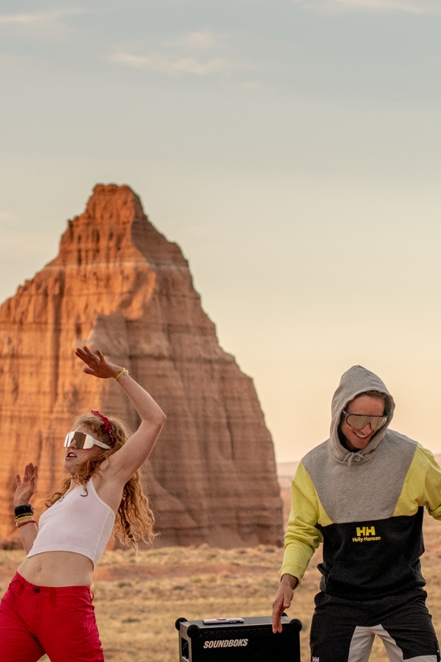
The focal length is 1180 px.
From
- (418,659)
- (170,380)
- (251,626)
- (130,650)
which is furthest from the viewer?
(170,380)

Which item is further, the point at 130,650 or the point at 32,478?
the point at 130,650

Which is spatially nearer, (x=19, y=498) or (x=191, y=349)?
(x=19, y=498)

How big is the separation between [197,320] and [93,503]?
58.1 metres

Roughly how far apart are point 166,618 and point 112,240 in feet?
130

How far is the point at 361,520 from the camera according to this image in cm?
635

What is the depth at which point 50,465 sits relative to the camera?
59595 mm

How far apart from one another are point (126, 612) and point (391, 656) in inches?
956

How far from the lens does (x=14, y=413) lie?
2518 inches

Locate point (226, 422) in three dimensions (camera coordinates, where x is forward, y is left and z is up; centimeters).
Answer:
(6264, -35, -489)

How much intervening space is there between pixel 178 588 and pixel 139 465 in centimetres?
3115

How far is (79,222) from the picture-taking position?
222 feet

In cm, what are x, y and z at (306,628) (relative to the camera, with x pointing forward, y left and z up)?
(2470, -181, -625)

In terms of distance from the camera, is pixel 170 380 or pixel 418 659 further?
pixel 170 380

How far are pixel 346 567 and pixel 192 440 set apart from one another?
53.8 meters

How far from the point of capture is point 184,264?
66339mm

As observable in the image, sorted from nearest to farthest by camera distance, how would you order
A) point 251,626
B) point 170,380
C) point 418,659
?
1. point 418,659
2. point 251,626
3. point 170,380

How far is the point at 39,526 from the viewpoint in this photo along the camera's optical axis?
6.55m

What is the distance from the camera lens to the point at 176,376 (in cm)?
6160

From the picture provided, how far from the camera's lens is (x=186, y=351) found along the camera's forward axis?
62957 mm

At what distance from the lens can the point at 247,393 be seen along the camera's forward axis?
63898 mm

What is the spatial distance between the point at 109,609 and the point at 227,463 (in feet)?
100

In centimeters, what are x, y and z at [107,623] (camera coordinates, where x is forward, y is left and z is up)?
(2710, 259, -672)
